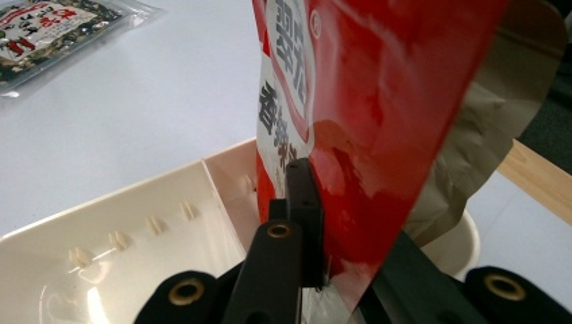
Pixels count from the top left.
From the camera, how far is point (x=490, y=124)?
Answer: The distance between the lens and point (x=490, y=124) is 9.4 cm.
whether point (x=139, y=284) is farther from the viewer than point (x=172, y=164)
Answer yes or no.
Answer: No
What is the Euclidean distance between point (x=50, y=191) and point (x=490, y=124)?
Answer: Point (x=50, y=191) and point (x=490, y=124) are 30.5 cm apart.
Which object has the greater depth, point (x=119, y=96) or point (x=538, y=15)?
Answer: Between point (x=119, y=96) and point (x=538, y=15), the one lying at greater depth is point (x=119, y=96).
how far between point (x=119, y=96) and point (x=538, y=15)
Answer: Point (x=538, y=15) lies at a distance from point (x=119, y=96) of about 34.7 cm.
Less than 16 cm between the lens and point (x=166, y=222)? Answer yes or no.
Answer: No
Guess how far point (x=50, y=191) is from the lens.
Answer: The image puts point (x=50, y=191) at a depth of 24.4 cm.
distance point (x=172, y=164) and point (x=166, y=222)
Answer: As the crow flies, point (x=172, y=164) to point (x=166, y=222) is 6.3 cm.
